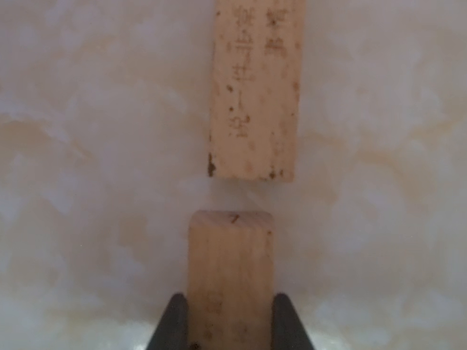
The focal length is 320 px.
Seen from the wrist camera, the printed wooden block near x=257, y=28 is offset from the fingertips by 0.3 in to the right.
Along its own axes, the gripper should go toward the plain wooden block near x=231, y=255 by 0.0 in to the right and 0.9 in up.
Along where the gripper points, the separation between its tips and the printed wooden block near x=257, y=28 is 0.9 in.
